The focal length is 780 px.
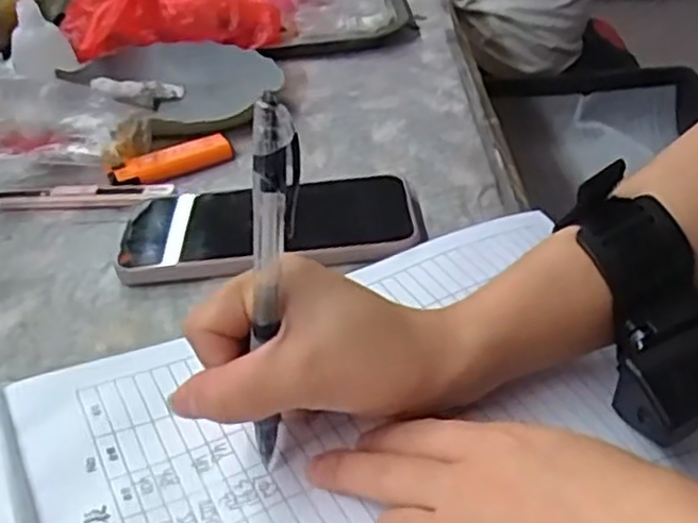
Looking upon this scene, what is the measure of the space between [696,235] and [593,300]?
5.1 centimetres

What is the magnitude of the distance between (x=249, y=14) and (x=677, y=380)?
471mm

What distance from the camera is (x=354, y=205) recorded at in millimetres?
456

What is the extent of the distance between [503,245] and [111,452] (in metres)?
0.220

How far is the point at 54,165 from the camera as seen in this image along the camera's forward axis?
498 millimetres

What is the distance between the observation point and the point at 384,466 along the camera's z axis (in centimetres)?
26.8

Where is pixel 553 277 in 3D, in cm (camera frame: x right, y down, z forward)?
(7.9, 0.6, 29.6)

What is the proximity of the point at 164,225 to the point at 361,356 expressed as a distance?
0.210 m

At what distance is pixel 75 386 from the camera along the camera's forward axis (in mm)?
339

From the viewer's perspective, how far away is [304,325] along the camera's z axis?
0.272 meters

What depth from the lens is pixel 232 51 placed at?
0.614 metres

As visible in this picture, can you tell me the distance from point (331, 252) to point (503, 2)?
928mm

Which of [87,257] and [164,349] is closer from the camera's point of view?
[164,349]

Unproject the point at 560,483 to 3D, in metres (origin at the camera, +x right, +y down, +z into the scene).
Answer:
(0.060, 0.063, 0.217)

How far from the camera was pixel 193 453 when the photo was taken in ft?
1.023

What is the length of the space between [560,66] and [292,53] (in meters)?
0.777

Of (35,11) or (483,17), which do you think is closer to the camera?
(35,11)

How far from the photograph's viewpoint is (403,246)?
16.16 inches

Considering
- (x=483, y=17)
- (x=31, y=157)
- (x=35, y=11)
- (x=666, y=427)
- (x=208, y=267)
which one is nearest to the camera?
(x=666, y=427)

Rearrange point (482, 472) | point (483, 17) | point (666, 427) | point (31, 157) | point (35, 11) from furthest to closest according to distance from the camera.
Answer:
point (483, 17)
point (35, 11)
point (31, 157)
point (666, 427)
point (482, 472)

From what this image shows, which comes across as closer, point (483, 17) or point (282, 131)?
point (282, 131)

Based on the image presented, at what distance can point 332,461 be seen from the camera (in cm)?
28.8

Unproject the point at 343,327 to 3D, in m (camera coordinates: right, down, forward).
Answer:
(-0.002, 0.023, 0.274)
